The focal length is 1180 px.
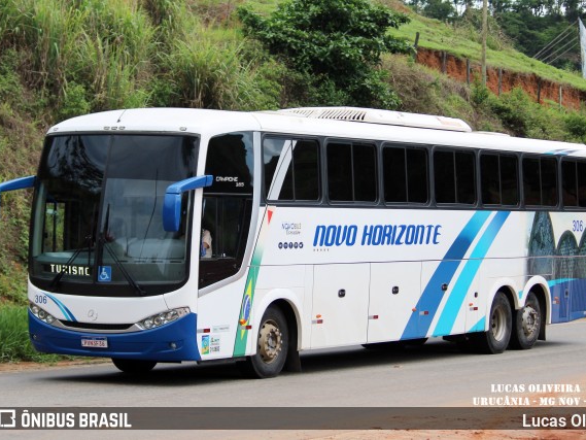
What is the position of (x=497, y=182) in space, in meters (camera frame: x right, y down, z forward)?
(3.44, -0.62, 19.81)

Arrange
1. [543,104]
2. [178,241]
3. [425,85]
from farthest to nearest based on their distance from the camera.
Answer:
[543,104]
[425,85]
[178,241]

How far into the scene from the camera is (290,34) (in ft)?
102

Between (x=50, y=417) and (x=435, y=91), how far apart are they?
99.2 ft

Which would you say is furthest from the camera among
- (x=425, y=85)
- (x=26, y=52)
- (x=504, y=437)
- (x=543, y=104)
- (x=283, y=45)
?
(x=543, y=104)

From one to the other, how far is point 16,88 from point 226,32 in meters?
8.28

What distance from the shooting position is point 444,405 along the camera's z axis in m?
12.7

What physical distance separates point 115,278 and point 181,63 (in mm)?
13417

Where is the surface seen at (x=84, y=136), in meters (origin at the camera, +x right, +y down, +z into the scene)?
(-2.54, -1.02, 14.47)

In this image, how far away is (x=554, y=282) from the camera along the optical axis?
2119cm

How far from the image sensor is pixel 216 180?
14.3m

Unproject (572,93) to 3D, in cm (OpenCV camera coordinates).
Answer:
(1419, -644, 6005)

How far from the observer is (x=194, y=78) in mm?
26336

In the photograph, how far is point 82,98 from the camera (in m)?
23.7

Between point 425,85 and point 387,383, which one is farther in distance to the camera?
point 425,85

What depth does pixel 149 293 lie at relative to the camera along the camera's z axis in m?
13.7

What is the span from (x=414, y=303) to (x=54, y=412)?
7663mm

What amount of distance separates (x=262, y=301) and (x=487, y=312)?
582 cm

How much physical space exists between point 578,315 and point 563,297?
813 mm

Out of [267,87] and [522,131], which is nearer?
[267,87]

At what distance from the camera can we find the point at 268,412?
11.8m

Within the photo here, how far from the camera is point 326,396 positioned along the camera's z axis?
44.1 ft
